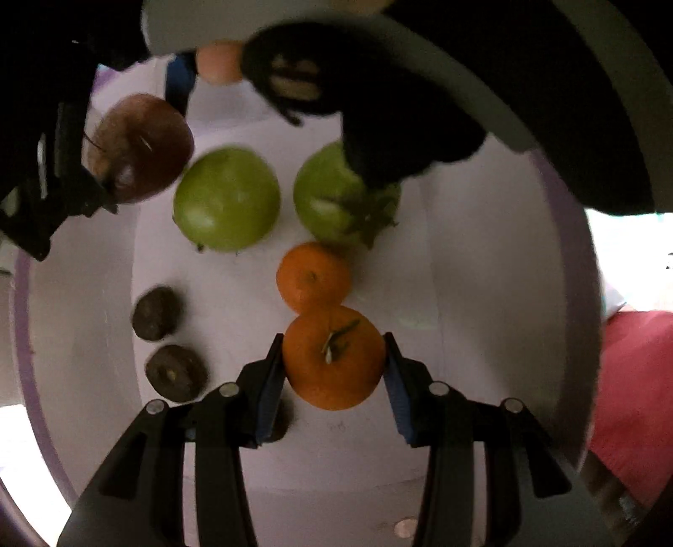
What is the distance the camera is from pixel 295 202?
0.134m

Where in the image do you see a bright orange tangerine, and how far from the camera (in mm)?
(332,358), 92 mm

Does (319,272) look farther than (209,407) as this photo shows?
Yes

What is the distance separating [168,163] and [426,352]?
0.606 ft

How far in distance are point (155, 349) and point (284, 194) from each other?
156 millimetres

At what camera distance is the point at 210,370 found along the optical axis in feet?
0.521

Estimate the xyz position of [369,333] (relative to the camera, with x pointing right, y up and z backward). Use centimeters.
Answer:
(1.3, -2.2, -10.1)

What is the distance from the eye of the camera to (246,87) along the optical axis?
0.147 meters

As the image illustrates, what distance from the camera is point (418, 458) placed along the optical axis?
0.146 metres

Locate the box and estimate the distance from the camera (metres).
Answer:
(505, 269), 0.095 metres

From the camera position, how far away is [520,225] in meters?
0.081

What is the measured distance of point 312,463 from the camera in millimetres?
148

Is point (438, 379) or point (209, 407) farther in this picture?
point (438, 379)

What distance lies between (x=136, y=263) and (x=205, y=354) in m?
0.101

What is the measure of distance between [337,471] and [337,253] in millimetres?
151

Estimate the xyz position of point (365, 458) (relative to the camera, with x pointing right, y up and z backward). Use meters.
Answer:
(0.021, -0.126, -0.148)

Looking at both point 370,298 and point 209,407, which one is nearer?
point 209,407

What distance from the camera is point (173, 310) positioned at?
0.151 metres

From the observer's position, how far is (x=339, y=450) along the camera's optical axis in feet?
0.490
